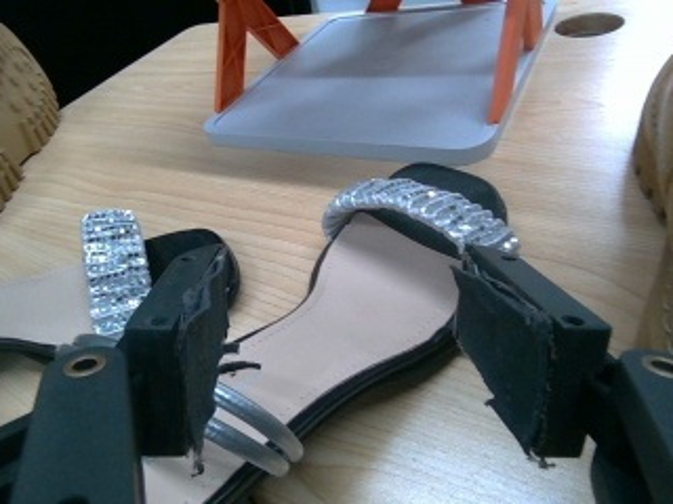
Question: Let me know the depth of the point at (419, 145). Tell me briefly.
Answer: Approximately 29.7 cm.

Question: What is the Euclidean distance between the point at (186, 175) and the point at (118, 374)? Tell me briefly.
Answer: Somewhere around 31.8 cm.

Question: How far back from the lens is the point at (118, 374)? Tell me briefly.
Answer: Roughly 6.3 cm from the viewpoint.

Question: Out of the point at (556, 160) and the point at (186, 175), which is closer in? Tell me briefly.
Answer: The point at (556, 160), by the look of it.

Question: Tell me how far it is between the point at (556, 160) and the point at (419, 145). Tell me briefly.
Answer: That's roughly 7.9 cm.

